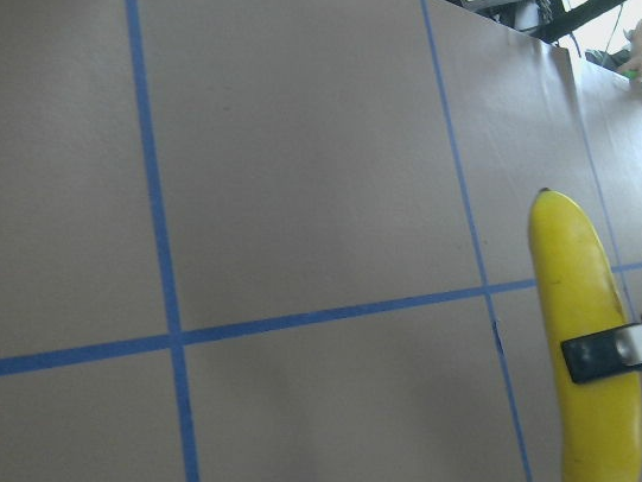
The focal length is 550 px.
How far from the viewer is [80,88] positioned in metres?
0.386

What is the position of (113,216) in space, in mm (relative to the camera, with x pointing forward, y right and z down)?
(380, -144, -17)

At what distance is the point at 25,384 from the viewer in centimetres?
32.1

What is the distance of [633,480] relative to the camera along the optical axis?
0.934 feet

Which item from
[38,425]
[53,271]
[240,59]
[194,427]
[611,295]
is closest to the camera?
[611,295]

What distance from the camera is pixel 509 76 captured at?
0.821m

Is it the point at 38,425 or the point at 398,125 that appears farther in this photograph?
the point at 398,125

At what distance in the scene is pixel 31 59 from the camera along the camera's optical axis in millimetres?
369

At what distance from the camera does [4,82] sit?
0.354m

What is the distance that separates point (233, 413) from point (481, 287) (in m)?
0.354

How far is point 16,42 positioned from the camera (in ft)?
1.200

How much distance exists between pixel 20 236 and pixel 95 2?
191 mm

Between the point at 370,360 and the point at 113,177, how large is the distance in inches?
10.68

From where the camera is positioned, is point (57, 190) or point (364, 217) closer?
point (57, 190)

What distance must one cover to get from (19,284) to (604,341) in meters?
0.328

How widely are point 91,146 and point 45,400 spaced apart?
17.0cm

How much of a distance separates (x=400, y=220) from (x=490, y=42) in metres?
0.394

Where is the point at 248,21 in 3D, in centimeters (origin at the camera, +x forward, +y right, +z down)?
(50.7, -6.7, -20.2)

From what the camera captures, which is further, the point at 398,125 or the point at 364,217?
the point at 398,125

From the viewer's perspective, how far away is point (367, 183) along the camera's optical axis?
1.835 feet

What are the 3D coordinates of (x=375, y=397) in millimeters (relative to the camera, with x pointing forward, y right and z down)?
(496, 49, 140)

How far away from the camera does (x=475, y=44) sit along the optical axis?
77.7cm

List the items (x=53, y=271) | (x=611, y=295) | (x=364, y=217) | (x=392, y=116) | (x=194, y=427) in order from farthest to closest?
(x=392, y=116) → (x=364, y=217) → (x=194, y=427) → (x=53, y=271) → (x=611, y=295)
